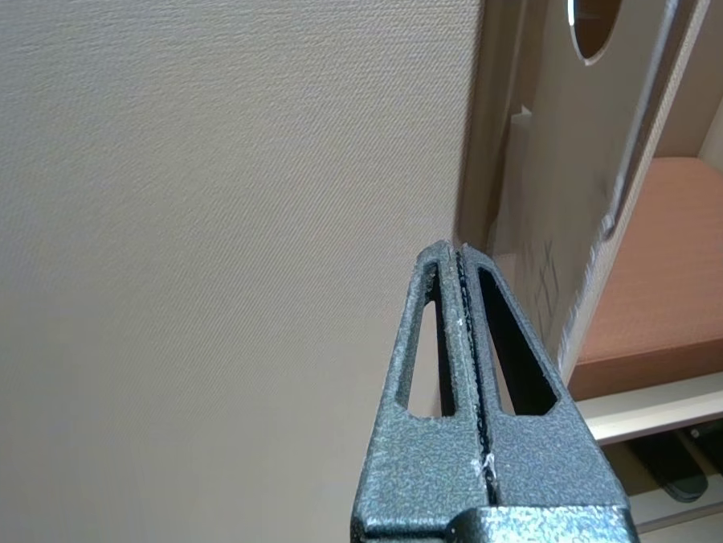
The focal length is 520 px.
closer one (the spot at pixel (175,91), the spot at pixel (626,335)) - the spot at pixel (175,91)
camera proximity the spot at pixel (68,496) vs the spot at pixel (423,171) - the spot at pixel (423,171)
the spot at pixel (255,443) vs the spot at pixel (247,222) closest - the spot at pixel (247,222)
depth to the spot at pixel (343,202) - 23 cm
